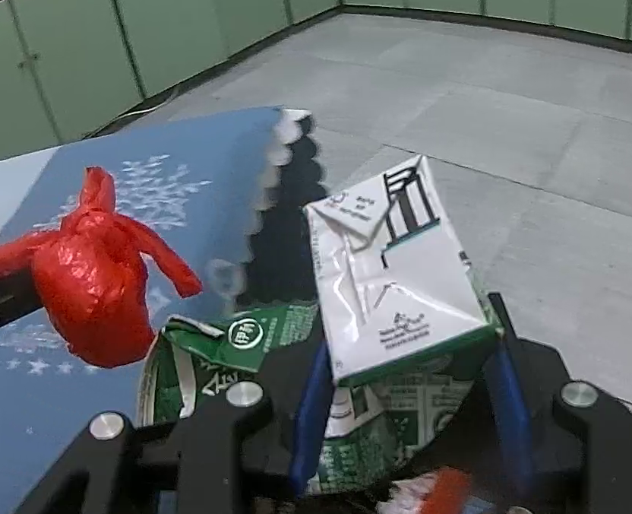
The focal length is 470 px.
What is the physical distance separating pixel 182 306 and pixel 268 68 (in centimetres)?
191.7

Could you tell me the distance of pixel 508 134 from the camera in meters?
1.244

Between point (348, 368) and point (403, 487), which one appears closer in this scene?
point (348, 368)

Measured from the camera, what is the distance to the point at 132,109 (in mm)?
1860

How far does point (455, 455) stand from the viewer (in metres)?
0.516

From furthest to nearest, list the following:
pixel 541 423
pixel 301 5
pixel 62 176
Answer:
pixel 301 5 > pixel 62 176 > pixel 541 423

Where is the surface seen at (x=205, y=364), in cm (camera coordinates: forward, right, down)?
(14.9, -3.7, 3.6)

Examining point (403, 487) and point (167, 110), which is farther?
point (167, 110)

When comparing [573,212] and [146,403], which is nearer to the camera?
[146,403]

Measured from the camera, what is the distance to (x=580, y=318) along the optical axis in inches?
30.19

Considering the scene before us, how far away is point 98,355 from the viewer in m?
0.155

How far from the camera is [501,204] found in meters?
1.041

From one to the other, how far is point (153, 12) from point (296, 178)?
1.593 m

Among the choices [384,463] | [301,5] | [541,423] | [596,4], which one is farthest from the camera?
[301,5]

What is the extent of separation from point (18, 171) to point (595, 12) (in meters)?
2.082

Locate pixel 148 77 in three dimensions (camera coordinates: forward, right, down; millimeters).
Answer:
(1836, -763, -739)

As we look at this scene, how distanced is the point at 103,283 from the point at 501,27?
2264 mm

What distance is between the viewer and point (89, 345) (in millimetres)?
151

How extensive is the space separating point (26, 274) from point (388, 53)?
1982 mm

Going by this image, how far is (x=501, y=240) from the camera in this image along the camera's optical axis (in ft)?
3.156

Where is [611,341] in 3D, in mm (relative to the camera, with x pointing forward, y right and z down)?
(711, 523, 171)

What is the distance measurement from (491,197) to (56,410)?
3.399ft

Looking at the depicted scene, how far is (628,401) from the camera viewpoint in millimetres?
623
